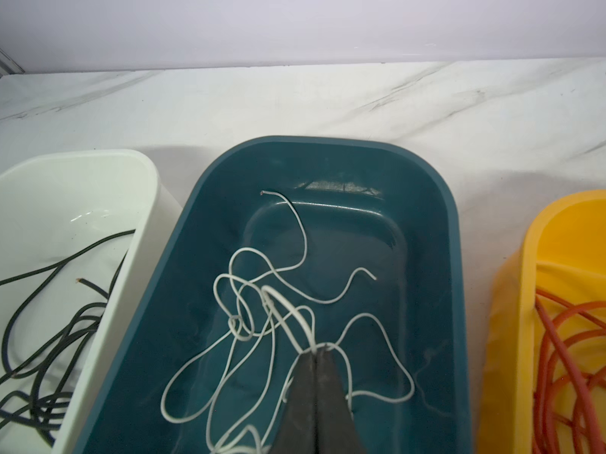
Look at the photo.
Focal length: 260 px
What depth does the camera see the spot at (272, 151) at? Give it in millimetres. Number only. 188
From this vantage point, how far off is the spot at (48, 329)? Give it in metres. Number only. 0.220
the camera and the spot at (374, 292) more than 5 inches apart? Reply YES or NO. YES
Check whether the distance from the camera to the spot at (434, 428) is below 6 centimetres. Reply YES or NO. NO
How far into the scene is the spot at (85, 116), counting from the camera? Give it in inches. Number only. 13.7
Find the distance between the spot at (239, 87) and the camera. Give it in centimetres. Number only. 31.8
